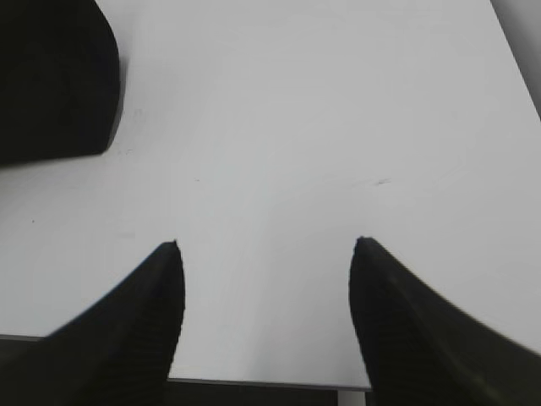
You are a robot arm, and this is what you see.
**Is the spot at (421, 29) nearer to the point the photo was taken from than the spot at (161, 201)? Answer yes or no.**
No

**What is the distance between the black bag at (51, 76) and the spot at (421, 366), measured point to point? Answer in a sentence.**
They're about 37.2 cm apart.

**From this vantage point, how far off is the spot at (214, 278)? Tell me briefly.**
Roughly 34.4 cm.

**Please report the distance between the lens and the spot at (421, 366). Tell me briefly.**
Roughly 7.4 cm from the viewpoint.

